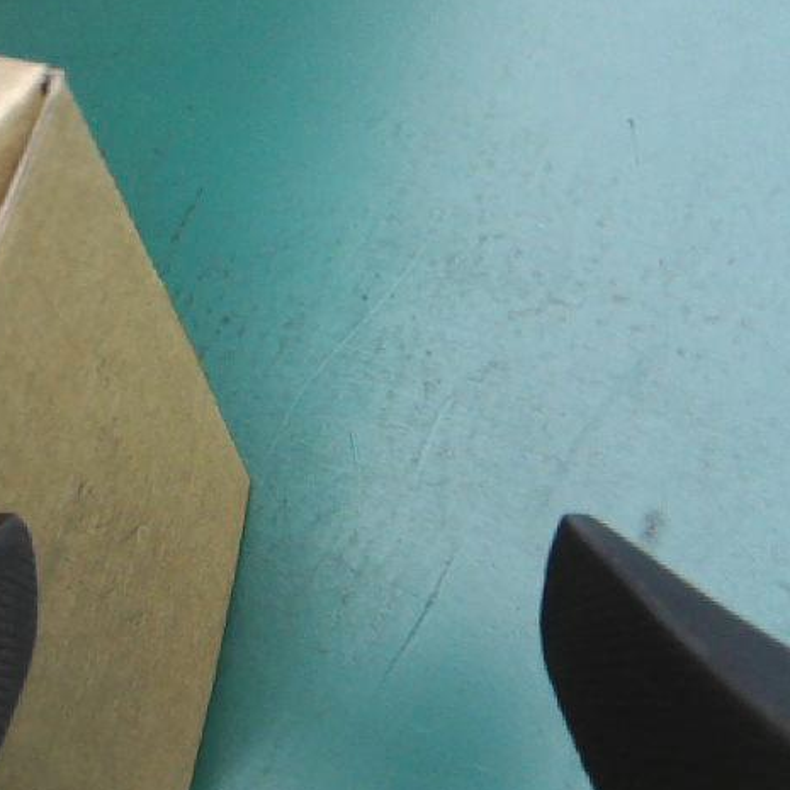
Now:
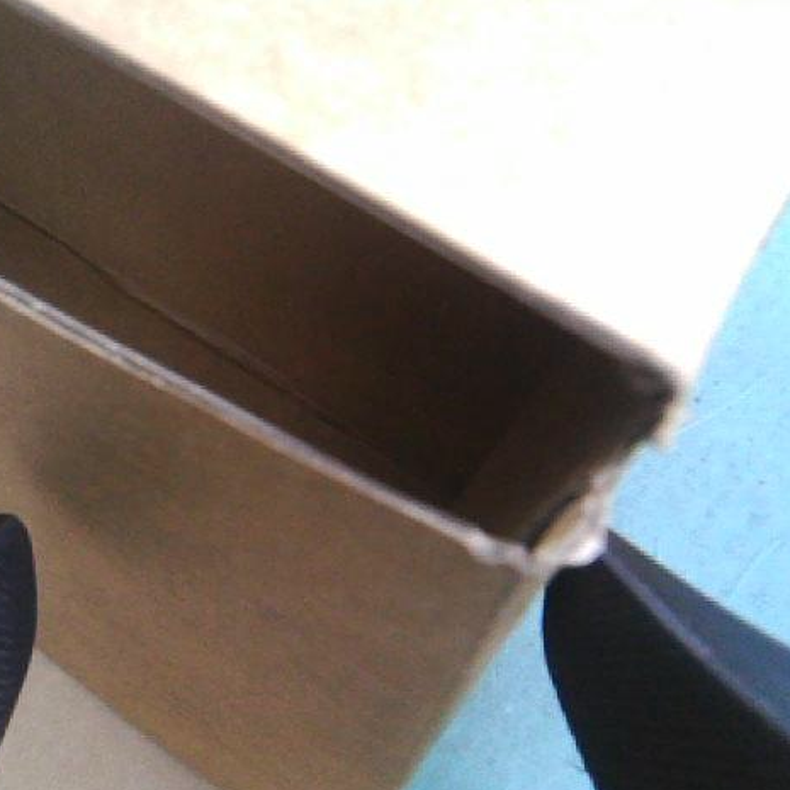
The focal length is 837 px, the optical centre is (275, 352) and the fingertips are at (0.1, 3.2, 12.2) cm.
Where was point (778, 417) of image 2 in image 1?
[435, 289]
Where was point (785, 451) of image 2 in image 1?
[445, 318]
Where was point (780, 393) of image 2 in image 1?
[432, 267]
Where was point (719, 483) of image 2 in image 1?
[394, 366]
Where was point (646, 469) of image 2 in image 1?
[333, 376]
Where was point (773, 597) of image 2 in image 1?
[454, 449]
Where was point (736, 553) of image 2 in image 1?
[419, 421]
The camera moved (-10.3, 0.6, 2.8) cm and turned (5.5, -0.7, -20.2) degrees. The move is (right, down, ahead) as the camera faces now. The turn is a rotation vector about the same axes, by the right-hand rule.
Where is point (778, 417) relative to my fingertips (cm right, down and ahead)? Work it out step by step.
In image 1: (435, 289)
Lens distortion: small
With the camera's turn undone = (435, 289) rotated by (-5.5, 0.7, 20.2) degrees = (443, 429)
Parallax in x = 443 - 778 = -335 px
Pixels from centre = 443 - 275 = 168 px
Depth = (focal length * move right - pixels from centre * move ahead) / parallax = (837 * (-10.3) - 168 * 2.8) / (-335) = (-8621.1 - 470.4) / (-335) = -9091.5 / (-335) = 27.1 cm
Right of the camera ~ 16.1 cm
Down from the camera ~ 2.1 cm
From the fingertips = (right, down, depth) - fingertips = (16.1, 2.1, 27.1) - (0.1, 3.2, 12.2) = (16.0, -1.1, 14.9) cm
Would the fingertips close on that exact spot? no
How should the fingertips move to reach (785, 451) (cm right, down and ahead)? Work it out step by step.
In image 1: (445, 318)
Lens distortion: small
With the camera's turn undone = (445, 318) rotated by (-5.5, 0.7, 20.2) degrees = (443, 460)
Parallax in x = 443 - 785 = -342 px
Pixels from centre = 443 - 275 = 168 px
Depth = (focal length * move right - pixels from centre * move ahead) / parallax = (837 * (-10.3) - 168 * 2.8) / (-342) = (-8621.1 - 470.4) / (-342) = -9091.5 / (-342) = 26.6 cm
Right of the camera ~ 16.0 cm
Down from the camera ~ 3.1 cm
From the fingertips = (right, down, depth) - fingertips = (16.0, 3.1, 26.6) - (0.1, 3.2, 12.2) = (15.9, -0.1, 14.4) cm
Would the fingertips close on that exact spot? no
